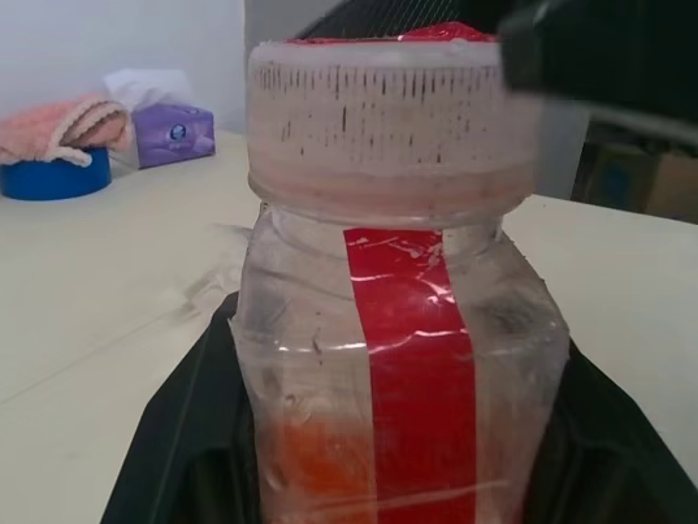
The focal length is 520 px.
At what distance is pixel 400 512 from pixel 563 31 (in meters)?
0.062

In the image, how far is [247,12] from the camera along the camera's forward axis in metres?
0.834

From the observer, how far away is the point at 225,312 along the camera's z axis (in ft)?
0.252

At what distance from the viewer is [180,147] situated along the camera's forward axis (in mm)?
675

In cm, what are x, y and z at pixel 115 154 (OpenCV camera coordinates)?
(-30.0, -13.8, 63.9)

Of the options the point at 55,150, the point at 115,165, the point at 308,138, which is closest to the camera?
the point at 308,138

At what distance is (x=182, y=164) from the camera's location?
67.8 centimetres

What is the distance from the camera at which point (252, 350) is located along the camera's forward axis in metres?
0.063

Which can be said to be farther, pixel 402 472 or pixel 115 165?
pixel 115 165

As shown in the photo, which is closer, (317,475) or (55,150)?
(317,475)

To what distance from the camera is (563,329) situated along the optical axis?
0.218ft

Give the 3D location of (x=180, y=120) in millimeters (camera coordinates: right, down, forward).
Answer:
(-224, -188, 666)

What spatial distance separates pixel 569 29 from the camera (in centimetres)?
6.3

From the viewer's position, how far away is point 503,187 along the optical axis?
0.063m

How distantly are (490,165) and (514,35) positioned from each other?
0.051 feet

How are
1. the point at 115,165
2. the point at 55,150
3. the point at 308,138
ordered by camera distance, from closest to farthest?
the point at 308,138 < the point at 55,150 < the point at 115,165

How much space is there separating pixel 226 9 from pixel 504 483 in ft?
2.897

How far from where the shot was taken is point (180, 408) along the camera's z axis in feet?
0.206

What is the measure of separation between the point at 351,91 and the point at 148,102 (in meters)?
0.691

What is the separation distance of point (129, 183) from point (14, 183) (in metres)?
0.119

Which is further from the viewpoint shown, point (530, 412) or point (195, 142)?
point (195, 142)

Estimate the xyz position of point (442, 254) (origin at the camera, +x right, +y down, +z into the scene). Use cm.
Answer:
(1.1, -0.1, 6.2)
